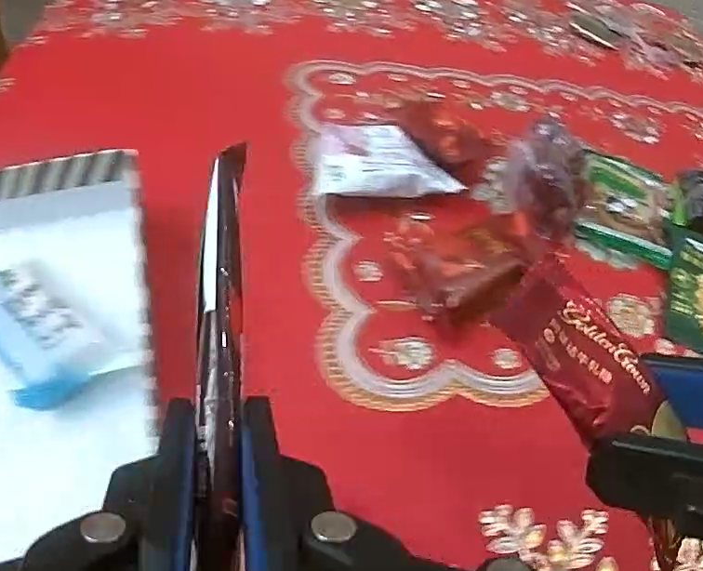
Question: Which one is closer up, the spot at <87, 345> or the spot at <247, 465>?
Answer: the spot at <247, 465>

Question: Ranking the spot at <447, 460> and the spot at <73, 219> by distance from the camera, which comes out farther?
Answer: the spot at <73, 219>

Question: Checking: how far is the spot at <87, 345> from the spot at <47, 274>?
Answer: about 60 mm

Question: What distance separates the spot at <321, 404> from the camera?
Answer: about 219 mm

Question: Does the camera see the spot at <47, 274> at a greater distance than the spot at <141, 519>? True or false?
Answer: true

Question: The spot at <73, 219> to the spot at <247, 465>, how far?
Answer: about 206 mm

